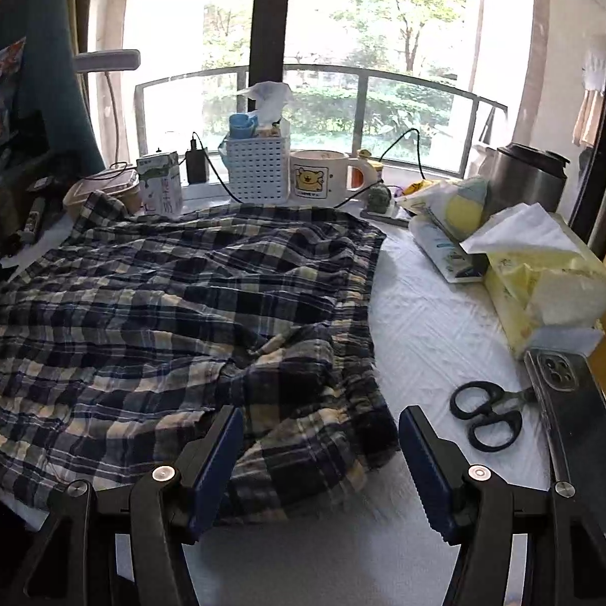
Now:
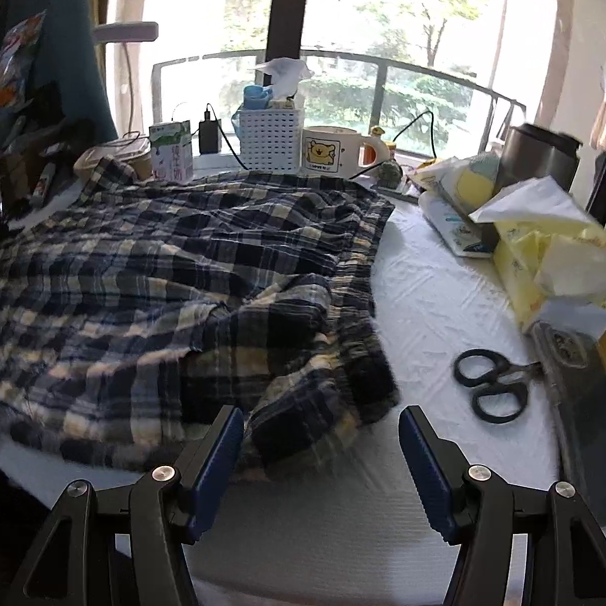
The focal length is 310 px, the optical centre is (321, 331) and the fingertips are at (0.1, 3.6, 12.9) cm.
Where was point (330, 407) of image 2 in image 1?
[343, 457]
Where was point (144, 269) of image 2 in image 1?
[147, 320]
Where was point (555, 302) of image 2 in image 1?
[545, 329]
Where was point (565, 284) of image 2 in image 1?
[555, 313]
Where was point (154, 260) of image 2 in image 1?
[157, 312]
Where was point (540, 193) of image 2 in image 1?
[529, 222]
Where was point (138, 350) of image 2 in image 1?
[152, 408]
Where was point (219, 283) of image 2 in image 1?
[223, 334]
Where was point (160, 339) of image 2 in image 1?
[172, 396]
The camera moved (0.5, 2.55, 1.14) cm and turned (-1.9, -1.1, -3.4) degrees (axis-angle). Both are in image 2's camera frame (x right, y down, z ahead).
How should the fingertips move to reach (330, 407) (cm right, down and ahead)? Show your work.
Match in image 1: (343, 457)
Lens distortion: too large to triangulate
Depth by eye: about 13.2 cm
Right of the camera = (x - centre x) * depth / focal length = (330 - 321) * 13.2 / 310 = 0.4 cm
Down from the camera = (y - centre y) * depth / focal length = (407 - 331) * 13.2 / 310 = 3.2 cm
Offset = (right, down, depth) - fingertips = (0.4, 3.2, 13.2) - (0.1, 3.6, 12.9) = (0.3, -0.4, 0.3) cm
If I closed now, would that point be between the fingertips? yes
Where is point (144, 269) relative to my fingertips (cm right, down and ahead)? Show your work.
Match in image 1: (147, 320)
Lens distortion: too large to triangulate
Depth by eye: about 21.0 cm
Right of the camera: about -13.9 cm
Down from the camera: about -4.9 cm
Offset = (right, down, depth) - fingertips = (-13.9, -4.9, 21.0) - (0.1, 3.6, 12.9) = (-14.0, -8.5, 8.1) cm
If I closed now, would that point be between the fingertips? no
